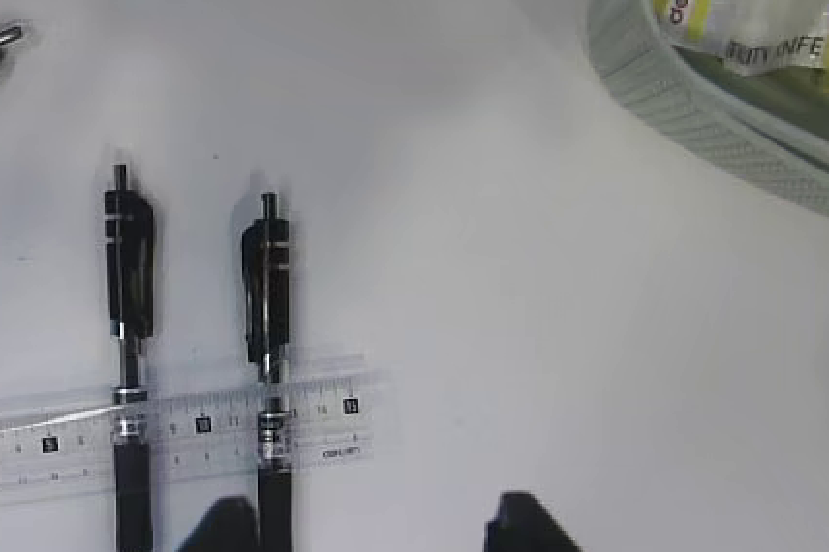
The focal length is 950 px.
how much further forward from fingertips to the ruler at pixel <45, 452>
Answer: 17.5 centimetres
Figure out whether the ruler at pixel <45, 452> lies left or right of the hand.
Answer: Left
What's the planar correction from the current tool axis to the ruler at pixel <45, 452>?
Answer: 10.5 centimetres left; 9.8 centimetres down
